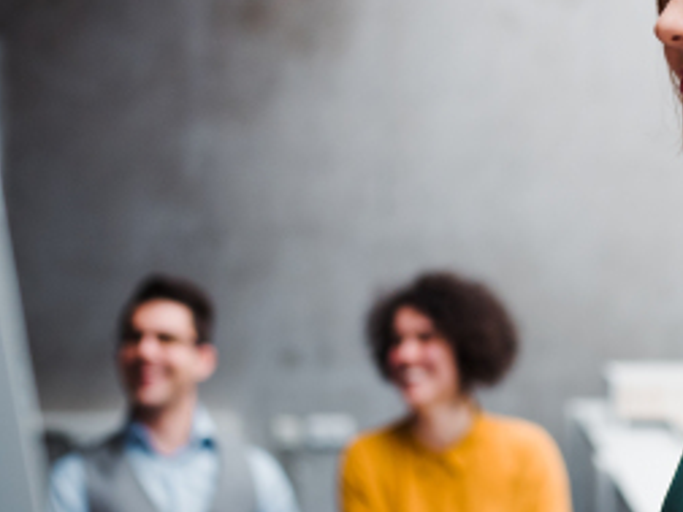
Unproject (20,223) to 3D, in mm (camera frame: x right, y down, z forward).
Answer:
(-978, -107, 3418)

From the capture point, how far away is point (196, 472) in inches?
89.5

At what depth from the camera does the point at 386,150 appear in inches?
129

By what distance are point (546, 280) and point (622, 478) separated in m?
0.97

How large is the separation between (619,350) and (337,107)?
120 centimetres

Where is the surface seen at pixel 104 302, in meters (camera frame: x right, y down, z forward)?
(-0.73, 0.14, 3.41)

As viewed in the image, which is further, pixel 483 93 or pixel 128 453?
pixel 483 93

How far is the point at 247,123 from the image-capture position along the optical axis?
3.33 m

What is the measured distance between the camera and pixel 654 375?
9.47 feet

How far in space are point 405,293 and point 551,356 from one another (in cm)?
116

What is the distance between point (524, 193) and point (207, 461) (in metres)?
1.42

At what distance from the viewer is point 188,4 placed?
331 cm

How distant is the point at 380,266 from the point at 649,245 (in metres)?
0.87

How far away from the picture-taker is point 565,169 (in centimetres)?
320

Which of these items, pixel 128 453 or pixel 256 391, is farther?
pixel 256 391

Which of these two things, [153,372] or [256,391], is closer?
[153,372]

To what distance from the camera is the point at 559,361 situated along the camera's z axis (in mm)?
3272

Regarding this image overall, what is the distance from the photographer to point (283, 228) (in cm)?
335

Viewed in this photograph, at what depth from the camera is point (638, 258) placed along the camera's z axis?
10.5 ft

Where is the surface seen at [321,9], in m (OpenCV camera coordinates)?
(-0.06, -0.78, 3.27)

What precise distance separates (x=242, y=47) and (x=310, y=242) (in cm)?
65
